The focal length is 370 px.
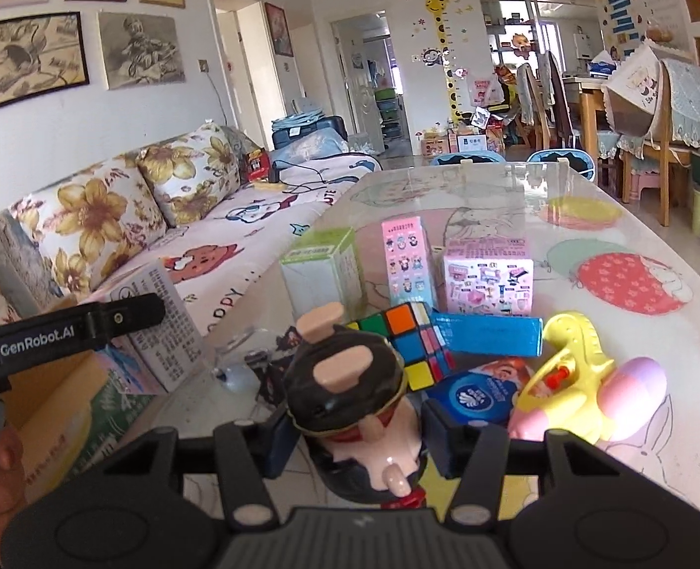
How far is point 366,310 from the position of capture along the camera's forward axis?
340 mm

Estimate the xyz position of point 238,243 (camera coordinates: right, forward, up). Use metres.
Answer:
(-0.294, 0.953, 0.111)

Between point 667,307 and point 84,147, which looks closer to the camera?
point 667,307

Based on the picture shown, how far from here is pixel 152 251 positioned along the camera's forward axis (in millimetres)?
988

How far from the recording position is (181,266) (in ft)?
2.876

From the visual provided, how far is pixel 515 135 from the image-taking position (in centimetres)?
354.9

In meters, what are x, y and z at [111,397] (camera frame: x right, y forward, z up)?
(-0.187, 0.236, -0.083)

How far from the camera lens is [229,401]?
0.264 meters

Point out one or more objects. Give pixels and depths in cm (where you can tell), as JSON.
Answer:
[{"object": "yellow water pistol", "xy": [579, 364]}, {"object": "green carton", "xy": [323, 270], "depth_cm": 27.6}, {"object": "table", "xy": [613, 210], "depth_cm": 46.3}, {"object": "black hat", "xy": [346, 384], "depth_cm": 10.3}, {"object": "puzzle cube", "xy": [410, 344], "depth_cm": 18.7}, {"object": "blue flat box", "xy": [489, 334], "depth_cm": 21.6}]

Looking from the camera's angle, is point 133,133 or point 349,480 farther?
point 133,133

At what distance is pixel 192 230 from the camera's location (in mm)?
1112

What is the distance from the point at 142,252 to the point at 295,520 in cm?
114.3

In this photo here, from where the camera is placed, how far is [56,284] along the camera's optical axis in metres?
0.816

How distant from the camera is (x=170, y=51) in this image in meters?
1.418

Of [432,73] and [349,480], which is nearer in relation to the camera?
[349,480]

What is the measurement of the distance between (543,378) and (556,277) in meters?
0.179

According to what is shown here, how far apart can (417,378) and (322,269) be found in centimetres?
12.3

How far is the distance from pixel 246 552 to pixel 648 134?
2026 millimetres
